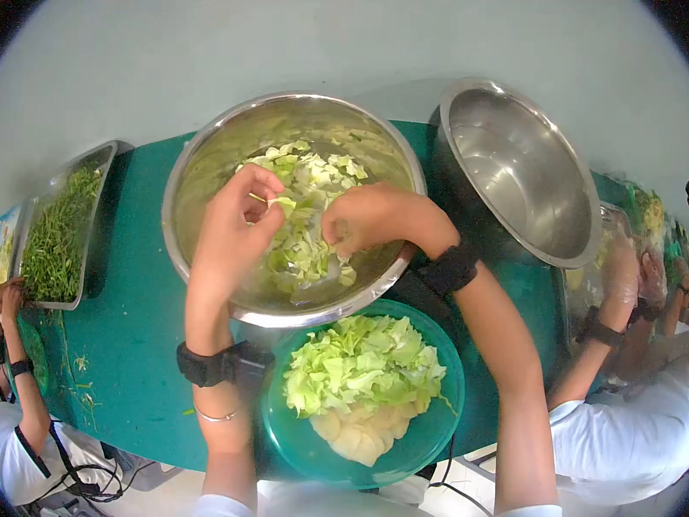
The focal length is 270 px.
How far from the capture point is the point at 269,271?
327mm

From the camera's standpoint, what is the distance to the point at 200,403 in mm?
226

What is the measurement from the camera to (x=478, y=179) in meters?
0.436

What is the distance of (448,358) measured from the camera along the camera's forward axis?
0.285 meters

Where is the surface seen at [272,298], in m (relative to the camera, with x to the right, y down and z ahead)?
(-0.092, 0.050, 0.326)

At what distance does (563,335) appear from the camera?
356 millimetres

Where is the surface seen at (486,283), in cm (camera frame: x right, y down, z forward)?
(13.2, 2.1, 22.2)

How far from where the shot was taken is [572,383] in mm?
296

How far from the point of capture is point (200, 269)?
0.188 meters

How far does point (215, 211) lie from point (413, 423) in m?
0.353

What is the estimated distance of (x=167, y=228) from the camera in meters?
0.243

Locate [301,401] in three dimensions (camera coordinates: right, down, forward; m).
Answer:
(-0.050, 0.166, 0.273)

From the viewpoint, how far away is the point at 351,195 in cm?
28.1
